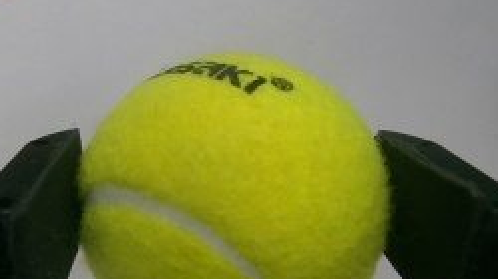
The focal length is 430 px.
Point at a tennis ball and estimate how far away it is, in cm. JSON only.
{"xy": [232, 172], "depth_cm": 7.8}
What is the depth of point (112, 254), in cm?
8.9
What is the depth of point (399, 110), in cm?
25.7
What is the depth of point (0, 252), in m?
0.076
